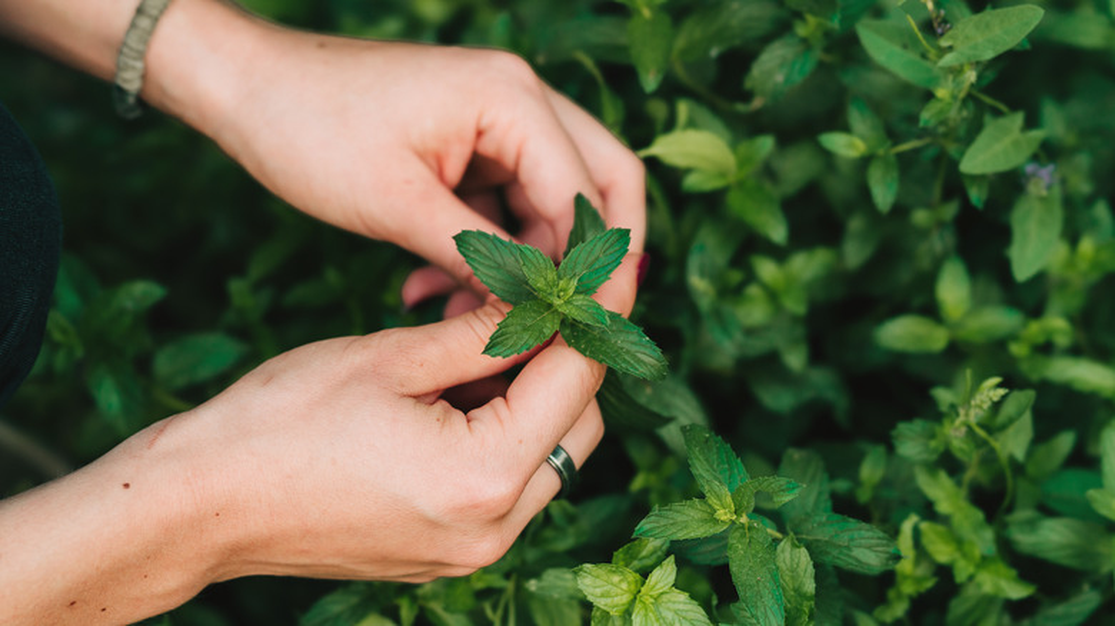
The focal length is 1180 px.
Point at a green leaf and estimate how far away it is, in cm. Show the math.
Pixel: (848, 543)
Edges: (796, 528), (898, 559)
Size in pixels = √((898 − 796)² + (559 − 528)²) = 107 px
Real size ≈ 2.7 cm
Depth = focal length × real size ÷ size in pixels = 1180 × 2.7 ÷ 107 = 29.8 cm
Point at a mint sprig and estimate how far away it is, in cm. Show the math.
Pixel: (562, 295)
Edges: (462, 232), (665, 360)
Size in pixels = √((665 − 462)² + (360 − 232)²) = 240 px
Real size ≈ 5.8 cm
Depth = focal length × real size ÷ size in pixels = 1180 × 5.8 ÷ 240 = 28.5 cm
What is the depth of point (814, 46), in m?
0.344
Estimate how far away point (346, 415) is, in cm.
27.3
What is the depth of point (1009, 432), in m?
0.323
